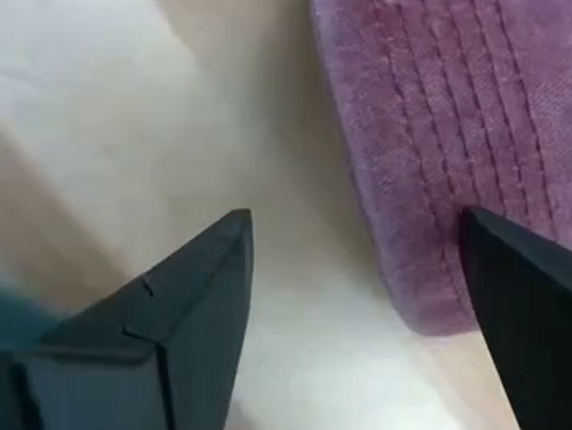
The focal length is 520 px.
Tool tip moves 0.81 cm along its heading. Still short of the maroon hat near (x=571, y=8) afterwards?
Yes.

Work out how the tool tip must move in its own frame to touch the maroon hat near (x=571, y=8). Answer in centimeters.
right 4.4, up 4.5, forward 2.0

